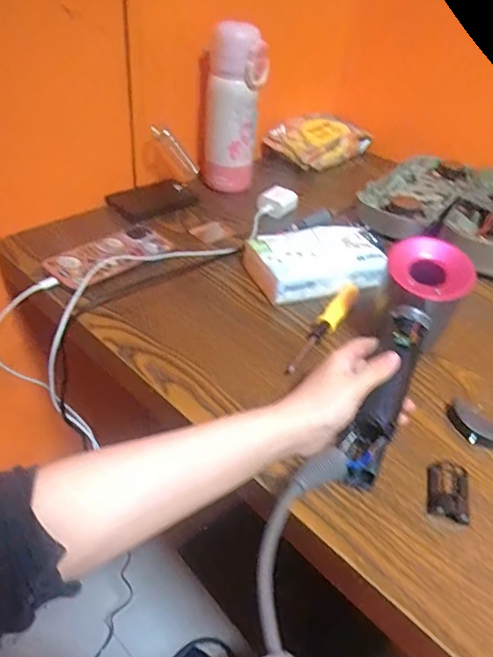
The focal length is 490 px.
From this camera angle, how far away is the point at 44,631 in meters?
0.915

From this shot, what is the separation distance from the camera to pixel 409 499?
0.372 metres

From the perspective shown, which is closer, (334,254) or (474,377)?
(474,377)

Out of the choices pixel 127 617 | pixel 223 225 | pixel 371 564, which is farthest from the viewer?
pixel 127 617

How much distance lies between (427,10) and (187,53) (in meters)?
0.475

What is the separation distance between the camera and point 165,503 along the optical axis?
319mm

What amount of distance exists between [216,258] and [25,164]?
220 millimetres

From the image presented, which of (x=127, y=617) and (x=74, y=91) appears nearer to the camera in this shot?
(x=74, y=91)

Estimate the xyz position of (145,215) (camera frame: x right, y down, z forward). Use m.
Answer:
(-0.134, -0.150, 0.651)

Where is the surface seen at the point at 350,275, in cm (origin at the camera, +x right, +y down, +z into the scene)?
(11.5, -5.9, 54.3)

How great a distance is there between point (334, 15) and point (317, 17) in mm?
33

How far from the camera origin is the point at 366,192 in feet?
2.222

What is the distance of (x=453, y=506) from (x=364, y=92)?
31.67 inches

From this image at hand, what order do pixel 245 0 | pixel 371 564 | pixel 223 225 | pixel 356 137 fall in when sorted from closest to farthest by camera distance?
1. pixel 371 564
2. pixel 223 225
3. pixel 245 0
4. pixel 356 137

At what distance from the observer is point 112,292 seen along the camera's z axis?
0.525 m

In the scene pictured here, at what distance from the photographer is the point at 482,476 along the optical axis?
15.58 inches

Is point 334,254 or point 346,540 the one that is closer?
point 346,540

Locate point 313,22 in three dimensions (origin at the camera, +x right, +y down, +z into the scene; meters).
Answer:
(0.110, -0.499, 0.801)

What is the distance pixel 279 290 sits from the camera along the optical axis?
1.684ft

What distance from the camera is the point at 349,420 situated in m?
0.375

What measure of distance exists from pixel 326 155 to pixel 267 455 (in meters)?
0.551

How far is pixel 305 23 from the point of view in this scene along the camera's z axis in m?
0.793

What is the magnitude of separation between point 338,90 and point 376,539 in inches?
31.67
